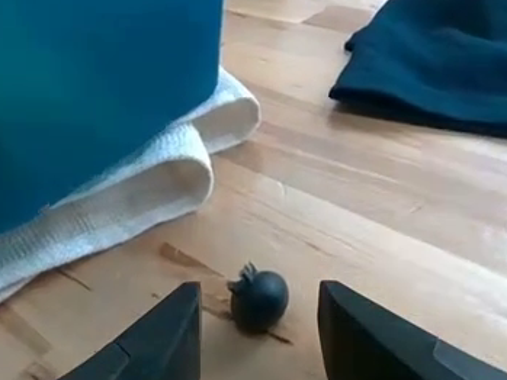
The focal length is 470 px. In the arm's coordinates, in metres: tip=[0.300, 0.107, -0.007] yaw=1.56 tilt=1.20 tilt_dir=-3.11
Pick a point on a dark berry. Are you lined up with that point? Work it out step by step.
Dark berry: at (259, 296)
Where the gripper would land if lowered straight down: (268, 316)
Error right in the picture ≈ -0.002 m
Error up in the picture ≈ 0.004 m
Picture right, in the arm's axes = (cos(yaw), sin(yaw)) = (cos(1.56), sin(1.56)) = (0.011, 1.000)
Picture up, in the arm's axes = (-sin(yaw), cos(yaw)) = (-1.000, 0.011)
Move = error right × picture right + error up × picture up = -0.002 × (0.011, 1.000) + 0.004 × (-1.000, 0.011) = (-0.004, -0.002) m
New position = tip + move = (0.300, 0.107) + (-0.004, -0.002) = (0.296, 0.105) m
Length of the move = √((-0.004)² + (-0.002)²) = 0.004 m
Lined up (within 0.02 m)? 0.004 < 0.02, so yes
